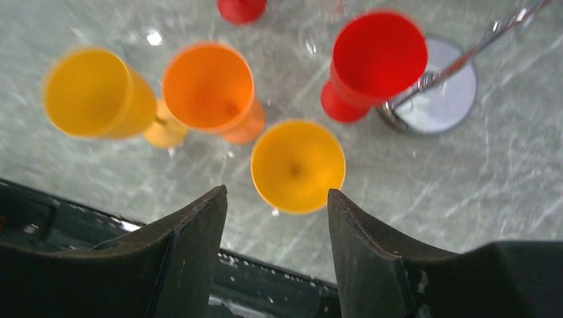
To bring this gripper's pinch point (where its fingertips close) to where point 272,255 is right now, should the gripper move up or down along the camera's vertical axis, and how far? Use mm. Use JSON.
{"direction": "down", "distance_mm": 123}

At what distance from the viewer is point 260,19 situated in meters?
0.434

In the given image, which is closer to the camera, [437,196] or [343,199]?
[343,199]

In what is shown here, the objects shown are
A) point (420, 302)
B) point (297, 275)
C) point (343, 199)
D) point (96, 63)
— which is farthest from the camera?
point (297, 275)

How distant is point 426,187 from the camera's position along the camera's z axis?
1.364 ft

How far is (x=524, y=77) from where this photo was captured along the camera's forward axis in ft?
1.382

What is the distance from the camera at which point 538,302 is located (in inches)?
1.15

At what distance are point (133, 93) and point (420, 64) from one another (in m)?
0.268

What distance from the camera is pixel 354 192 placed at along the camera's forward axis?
0.418m

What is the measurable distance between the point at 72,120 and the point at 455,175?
48.0 cm

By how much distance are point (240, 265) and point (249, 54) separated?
0.311 m

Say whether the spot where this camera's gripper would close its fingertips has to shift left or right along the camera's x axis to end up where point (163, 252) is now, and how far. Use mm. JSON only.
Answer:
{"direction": "left", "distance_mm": 26}

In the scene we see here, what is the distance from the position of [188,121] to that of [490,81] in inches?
16.90

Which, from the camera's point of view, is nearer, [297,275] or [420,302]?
[420,302]

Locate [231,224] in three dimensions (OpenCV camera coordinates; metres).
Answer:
(-0.080, 0.098, 0.419)

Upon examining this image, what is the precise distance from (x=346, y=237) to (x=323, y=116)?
0.342m

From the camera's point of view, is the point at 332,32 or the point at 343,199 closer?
the point at 343,199

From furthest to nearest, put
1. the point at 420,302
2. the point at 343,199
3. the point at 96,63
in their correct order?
the point at 96,63 → the point at 343,199 → the point at 420,302

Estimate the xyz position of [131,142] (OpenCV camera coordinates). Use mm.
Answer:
(-232, -23, 429)

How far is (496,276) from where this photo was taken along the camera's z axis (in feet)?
0.107

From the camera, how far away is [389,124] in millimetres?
421

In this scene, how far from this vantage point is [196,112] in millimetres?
312

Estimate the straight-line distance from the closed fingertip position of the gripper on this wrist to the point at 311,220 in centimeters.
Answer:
28.0

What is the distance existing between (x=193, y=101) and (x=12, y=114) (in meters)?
0.340

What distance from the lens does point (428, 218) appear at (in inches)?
16.28

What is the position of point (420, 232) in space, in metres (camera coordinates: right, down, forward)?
(0.193, 0.108, 0.413)

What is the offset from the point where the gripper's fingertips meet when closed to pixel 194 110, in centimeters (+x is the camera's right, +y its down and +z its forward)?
(-9.3, -6.9, 15.9)
